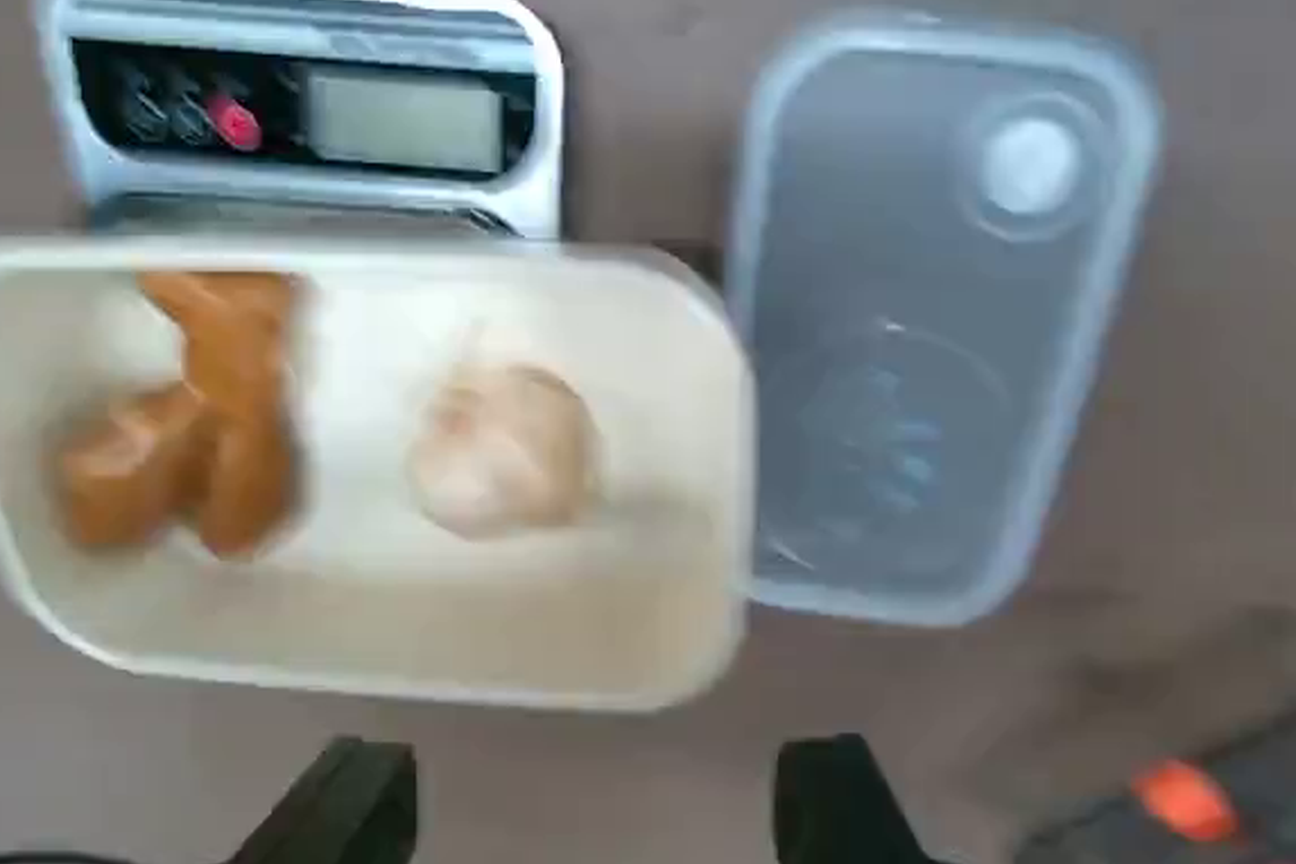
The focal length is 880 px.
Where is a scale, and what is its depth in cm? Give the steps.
Location: (231, 96)
Opposite edges: (50, 87), (561, 103)
Span in the image = √((561 - 50)² + (103 - 87)²) = 511 px
Real span ≈ 15.2 cm
Distance from the camera = focal length · real span / span in the image = 880 · 15.2 / 511 = 26.2 cm
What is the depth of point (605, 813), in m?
0.383
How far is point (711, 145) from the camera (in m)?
0.256
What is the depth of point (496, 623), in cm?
25.3
